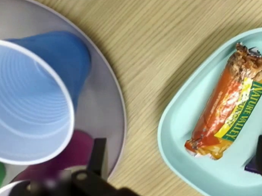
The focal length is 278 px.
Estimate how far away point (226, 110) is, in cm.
28.0
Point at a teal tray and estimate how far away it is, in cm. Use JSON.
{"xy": [211, 192], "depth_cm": 33.7}
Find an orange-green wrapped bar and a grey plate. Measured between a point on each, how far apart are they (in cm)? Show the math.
Orange-green wrapped bar: pixel (232, 104), depth ≈ 27.6 cm
Grey plate: pixel (108, 93), depth ≈ 30.4 cm
Offset across the image ≈ 12.6 cm
Depth offset = 30.4 - 27.6 = 2.8 cm
Total distance = √(offset across the image² + depth offset²) = √(12.6² + 2.8²) = 12.9 cm
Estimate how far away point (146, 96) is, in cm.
30.8
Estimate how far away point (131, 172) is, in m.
0.342
